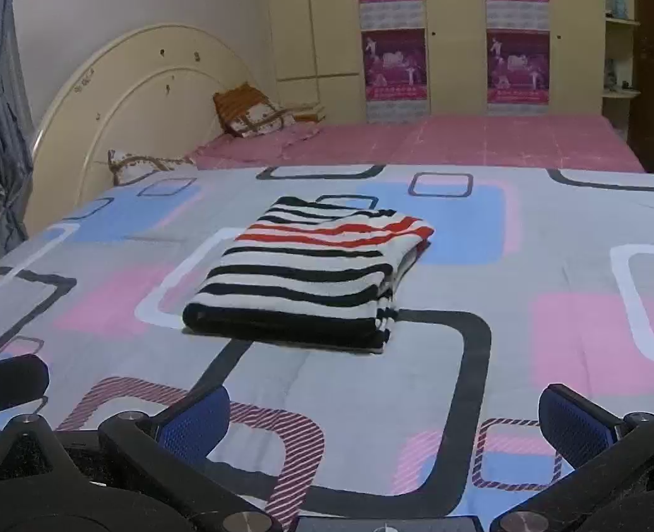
How much further away from here is pixel [285, 77] than pixel [50, 42]? Report lengths in centimetres. About 163.0 cm.
I need the actual distance from pixel [303, 419] to pixel [375, 102], not the on-screen one. Report lengths in centimetres. About 265.7 cm.
How far back from the lens is pixel [391, 45]? Report lengths in centimetres. About 256.9 cm.
which is deeper pixel [6, 467] or pixel [303, 419] Pixel [303, 419].
If I'm looking through this camera, how far away is pixel [637, 384]? Report lengths in centimetres. About 34.2 cm.
Where along the depth axis is pixel [375, 102], counting from the camera? Report lengths in centimetres. About 276.4 cm.
Distance from pixel [6, 467] to pixel [285, 77]? Report lengths in centimetres. About 302.2 cm.
